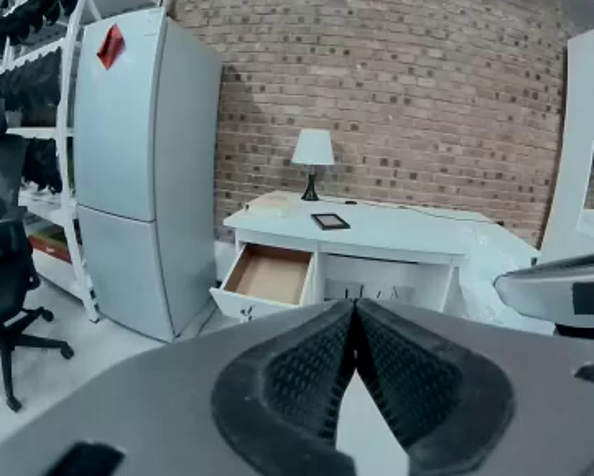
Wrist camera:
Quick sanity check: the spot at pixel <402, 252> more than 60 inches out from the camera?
no
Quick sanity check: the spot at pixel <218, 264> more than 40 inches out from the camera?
yes
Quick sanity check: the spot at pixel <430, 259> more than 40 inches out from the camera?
no
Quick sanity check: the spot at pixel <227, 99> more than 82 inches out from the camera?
no
